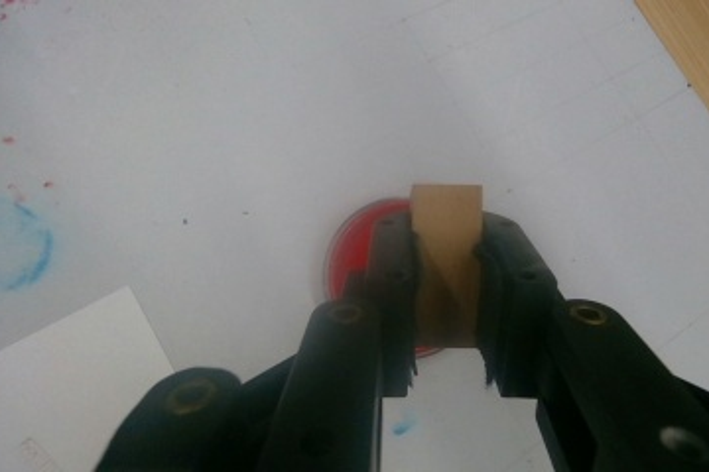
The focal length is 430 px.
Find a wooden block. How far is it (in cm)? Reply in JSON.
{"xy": [446, 205], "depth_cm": 9.4}
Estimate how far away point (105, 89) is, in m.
0.218
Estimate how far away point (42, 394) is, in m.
0.188
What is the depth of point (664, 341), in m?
0.242
